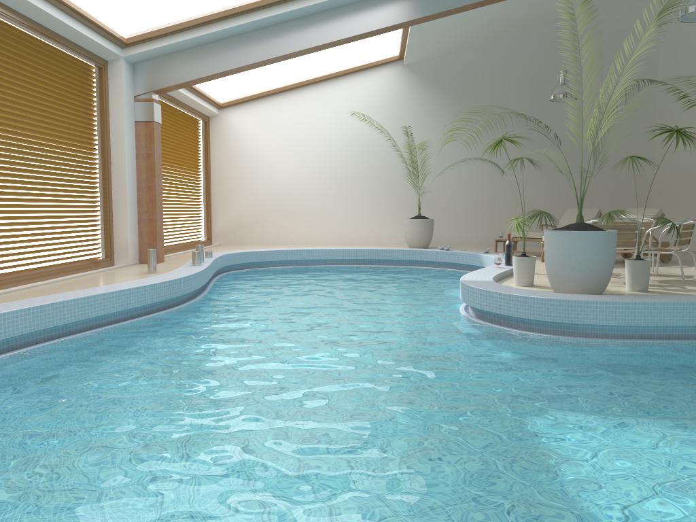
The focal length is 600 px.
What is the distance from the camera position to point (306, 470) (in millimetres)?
2550

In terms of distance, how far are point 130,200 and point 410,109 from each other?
7.22 meters

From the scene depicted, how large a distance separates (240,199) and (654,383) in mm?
11572

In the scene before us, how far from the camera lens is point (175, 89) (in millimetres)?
9394

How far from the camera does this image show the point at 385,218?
14126mm

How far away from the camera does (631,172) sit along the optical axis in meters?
13.8

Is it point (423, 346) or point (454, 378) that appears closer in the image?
point (454, 378)

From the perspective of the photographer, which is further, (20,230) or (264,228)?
(264,228)

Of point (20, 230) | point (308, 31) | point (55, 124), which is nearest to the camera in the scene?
point (20, 230)

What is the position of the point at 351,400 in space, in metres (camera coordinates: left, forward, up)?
(-0.02, 3.48, -0.81)

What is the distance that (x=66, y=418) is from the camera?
3.18 metres

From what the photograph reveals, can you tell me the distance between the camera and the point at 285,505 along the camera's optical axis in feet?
7.37

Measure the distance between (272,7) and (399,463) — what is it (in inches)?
300

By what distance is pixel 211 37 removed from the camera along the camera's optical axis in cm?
888

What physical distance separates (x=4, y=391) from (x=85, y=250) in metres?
5.38

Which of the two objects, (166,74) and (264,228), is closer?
(166,74)

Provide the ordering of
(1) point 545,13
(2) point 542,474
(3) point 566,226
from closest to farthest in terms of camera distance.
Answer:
(2) point 542,474 < (3) point 566,226 < (1) point 545,13

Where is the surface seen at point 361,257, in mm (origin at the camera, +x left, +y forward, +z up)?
(-260, 11833, 60)

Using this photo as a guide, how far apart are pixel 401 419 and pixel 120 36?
24.6 feet

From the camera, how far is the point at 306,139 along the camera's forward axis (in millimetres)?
14060

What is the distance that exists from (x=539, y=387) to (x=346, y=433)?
1.43 metres

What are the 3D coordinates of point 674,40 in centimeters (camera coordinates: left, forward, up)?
(-693, 1279, 468)

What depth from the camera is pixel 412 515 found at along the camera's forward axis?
2.17 metres
